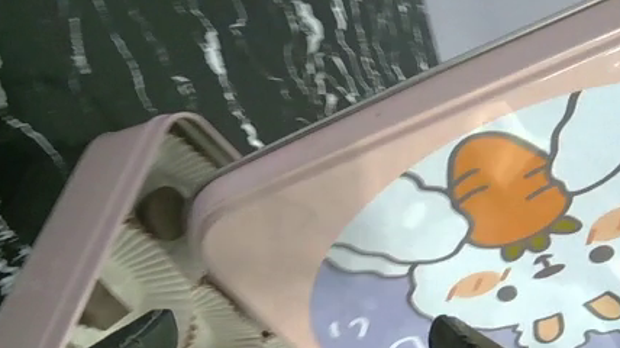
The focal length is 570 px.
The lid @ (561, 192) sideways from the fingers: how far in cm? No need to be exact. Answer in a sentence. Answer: Centering the tool tip on the lid @ (561, 192) calls for a sideways translation of 7 cm right.
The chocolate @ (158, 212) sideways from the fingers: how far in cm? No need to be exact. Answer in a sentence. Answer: Centering the tool tip on the chocolate @ (158, 212) calls for a sideways translation of 7 cm left.
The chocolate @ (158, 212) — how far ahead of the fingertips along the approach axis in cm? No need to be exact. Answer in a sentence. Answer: Measured along the approach axis, the fingertips are short of the chocolate @ (158, 212) by 12 cm.
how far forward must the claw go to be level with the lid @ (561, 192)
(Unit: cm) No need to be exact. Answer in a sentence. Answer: In the pointing direction, the distance still to close between the jaws and the lid @ (561, 192) is 4 cm.
